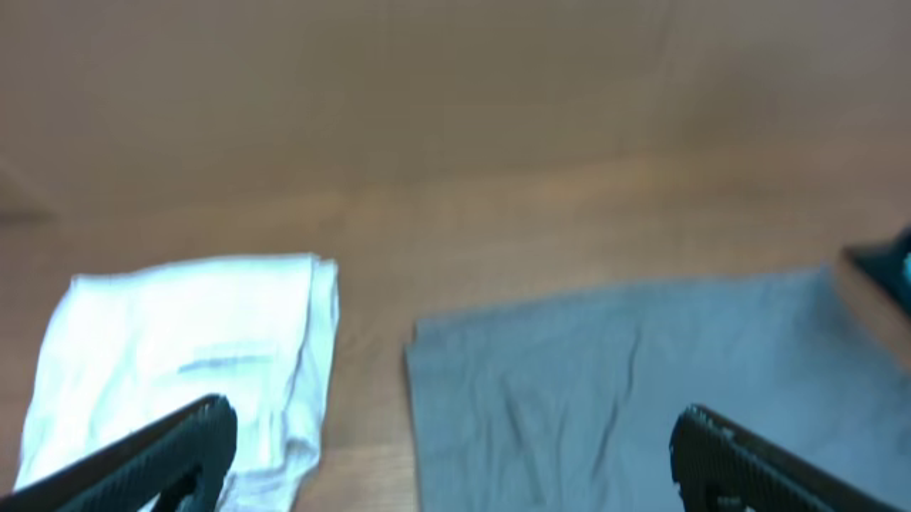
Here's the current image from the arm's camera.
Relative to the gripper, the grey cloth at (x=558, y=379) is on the right.
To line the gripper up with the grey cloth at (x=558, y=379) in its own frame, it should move 4 inches to the right and 10 inches down.
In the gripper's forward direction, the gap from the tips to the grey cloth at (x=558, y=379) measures 12 inches.
